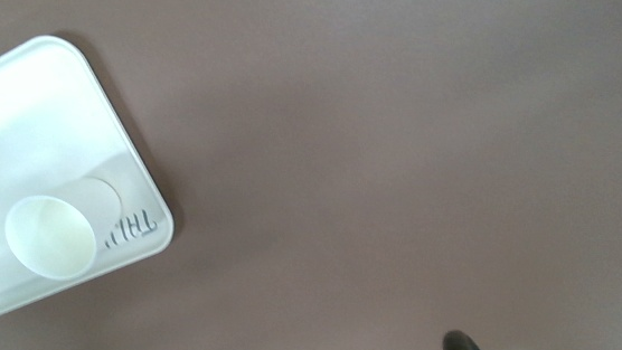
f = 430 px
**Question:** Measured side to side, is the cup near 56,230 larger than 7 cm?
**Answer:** Yes.

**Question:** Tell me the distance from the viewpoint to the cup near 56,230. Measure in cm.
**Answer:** Roughly 39.8 cm.

